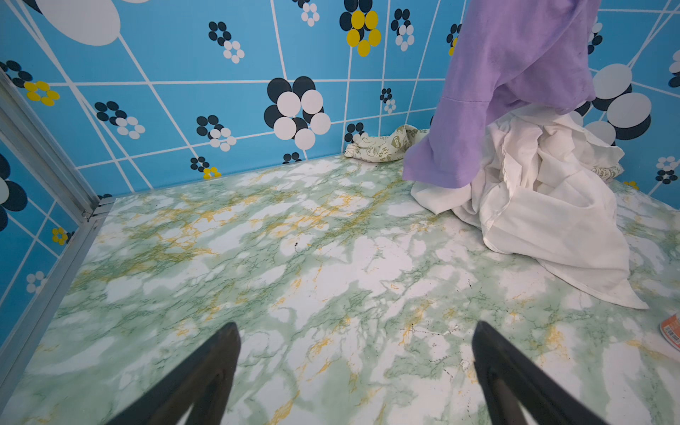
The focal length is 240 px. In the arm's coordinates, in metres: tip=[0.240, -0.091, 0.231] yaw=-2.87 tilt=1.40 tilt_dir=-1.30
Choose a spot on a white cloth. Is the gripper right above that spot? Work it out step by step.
White cloth: pixel (539, 204)
Where the gripper would land: below the image
Offset right in the image: about 0.283 m
Offset up in the image: about 0.234 m
Image right, in the arm's axes = (cos(yaw), sin(yaw)) = (cos(-2.87), sin(-2.87)) = (-0.963, -0.268)
Image up, in the arm's axes = (-sin(yaw), cos(yaw)) = (0.268, -0.963)
Move = offset right * image right + offset up * image up = 0.283 * (-0.963, -0.268) + 0.234 * (0.268, -0.963) = (-0.210, -0.301) m
Target = tip + move = (0.240, -0.091) + (-0.210, -0.301) = (0.030, -0.392) m
Length of the move = sqrt((-0.210)^2 + (-0.301)^2) = 0.367 m
Lined up (within 0.02 m)? 0.367 >= 0.02, so no
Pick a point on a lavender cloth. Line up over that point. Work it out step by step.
Lavender cloth: pixel (520, 56)
Where the gripper would land: below the image
Offset right in the image: about 0.203 m
Offset up in the image: about 0.281 m
Image right, in the arm's axes = (cos(yaw), sin(yaw)) = (cos(-2.87), sin(-2.87)) = (-0.963, -0.268)
Image up, in the arm's axes = (-sin(yaw), cos(yaw)) = (0.268, -0.963)
Move = offset right * image right + offset up * image up = 0.203 * (-0.963, -0.268) + 0.281 * (0.268, -0.963) = (-0.120, -0.325) m
Target = tip + move = (0.240, -0.091) + (-0.120, -0.325) = (0.120, -0.416) m
Length of the move = sqrt((-0.120)^2 + (-0.325)^2) = 0.346 m
Lined up already (within 0.02 m)? 0.346 >= 0.02, so no
